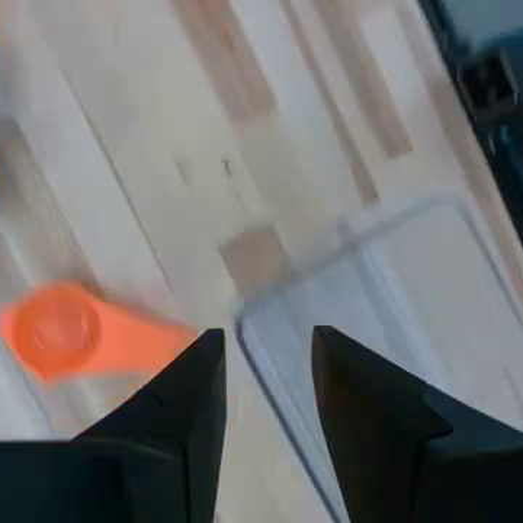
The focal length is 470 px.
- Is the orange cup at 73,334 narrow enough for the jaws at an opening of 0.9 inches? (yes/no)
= No.
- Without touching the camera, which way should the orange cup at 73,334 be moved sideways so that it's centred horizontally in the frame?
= right
